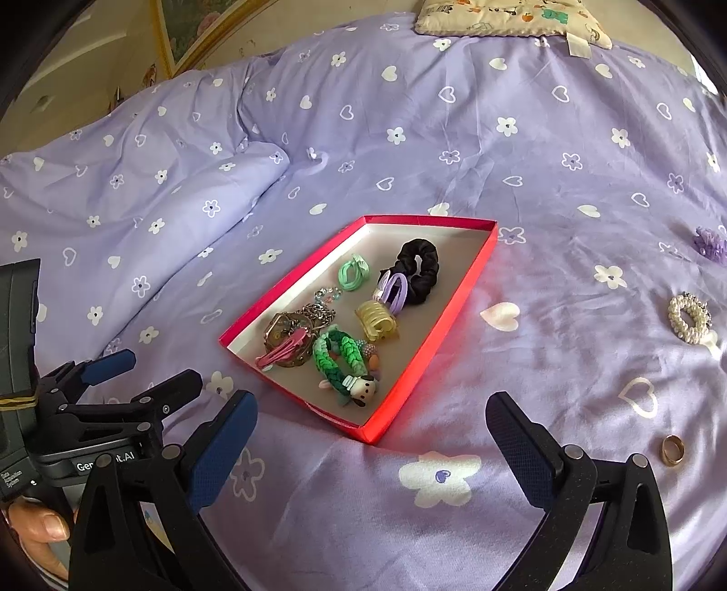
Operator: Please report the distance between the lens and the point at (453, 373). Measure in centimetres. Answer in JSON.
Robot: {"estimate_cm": 19.5}
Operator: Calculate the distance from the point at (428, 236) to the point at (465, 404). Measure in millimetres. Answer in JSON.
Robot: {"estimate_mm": 263}
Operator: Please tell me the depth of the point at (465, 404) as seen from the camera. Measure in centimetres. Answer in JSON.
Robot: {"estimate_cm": 17.0}
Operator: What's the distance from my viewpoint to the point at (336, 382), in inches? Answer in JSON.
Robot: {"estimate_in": 7.8}
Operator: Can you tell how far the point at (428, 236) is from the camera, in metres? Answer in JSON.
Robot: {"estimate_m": 0.373}
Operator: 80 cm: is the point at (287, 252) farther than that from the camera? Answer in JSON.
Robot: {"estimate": false}
